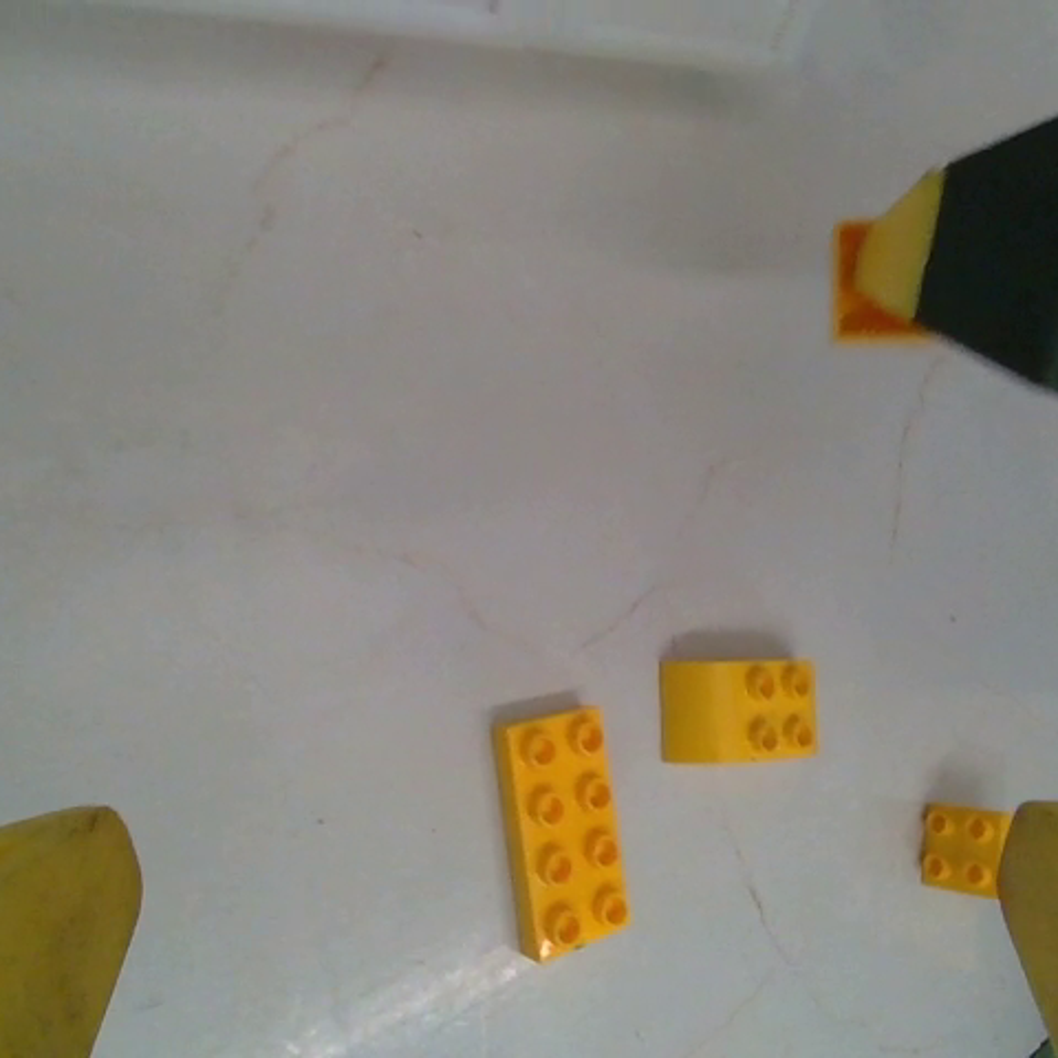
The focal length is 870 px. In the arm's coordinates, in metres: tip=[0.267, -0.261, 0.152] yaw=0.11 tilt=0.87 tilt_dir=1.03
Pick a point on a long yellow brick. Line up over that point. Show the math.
Long yellow brick: pixel (563, 832)
Where the gripper would land: (230, 777)
Offset right in the picture ≈ 0.087 m
Offset up in the picture ≈ -0.019 m
Picture right, in the arm's axes = (cos(yaw), sin(yaw)) = (cos(0.11), sin(0.11)) = (0.994, 0.110)
Picture up, in the arm's axes = (-sin(yaw), cos(yaw)) = (-0.110, 0.994)
Move = offset right × picture right + offset up × picture up = 0.087 × (0.994, 0.110) + (-0.019) × (-0.110, 0.994) = (0.089, -0.009) m
Target = tip + move = (0.267, -0.261) + (0.089, -0.009) = (0.356, -0.270) m
Length of the move = √(0.089² + (-0.009)²) = 0.089 m
Lined up before moving (within 0.02 m)? 0.089 ≥ 0.02, so no
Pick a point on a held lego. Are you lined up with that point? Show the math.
Held lego: pixel (851, 320)
Where the gripper would land: (230, 777)
Offset right in the picture ≈ 0.136 m
Offset up in the picture ≈ 0.116 m
Picture right, in the arm's axes = (cos(yaw), sin(yaw)) = (cos(0.11), sin(0.11)) = (0.994, 0.110)
Picture up, in the arm's axes = (-sin(yaw), cos(yaw)) = (-0.110, 0.994)
Move = offset right × picture right + offset up × picture up = 0.136 × (0.994, 0.110) + 0.116 × (-0.110, 0.994) = (0.122, 0.130) m
Target = tip + move = (0.267, -0.261) + (0.122, 0.130) = (0.389, -0.131) m
Length of the move = √(0.122² + 0.130²) = 0.178 m
Lined up (within 0.02 m)? 0.178 ≥ 0.02, so no
